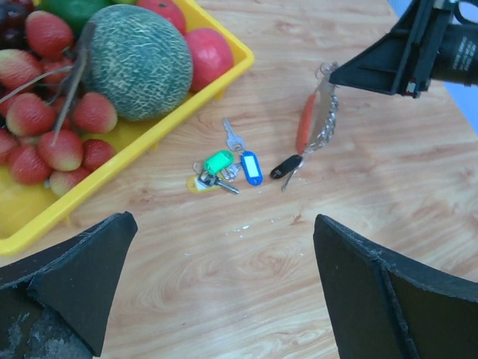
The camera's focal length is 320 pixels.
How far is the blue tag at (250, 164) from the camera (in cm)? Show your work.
Actual span ≈ 4.7 cm
Endpoints: (246, 151), (257, 185)
Span in pixels = √((257 − 246)² + (185 − 151)²) = 36 px
Depth = focal length × actual span / span in pixels = 320 × 4.7 / 36 = 41.8 cm
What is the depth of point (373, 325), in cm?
9.1
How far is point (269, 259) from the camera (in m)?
0.38
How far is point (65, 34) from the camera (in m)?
0.29
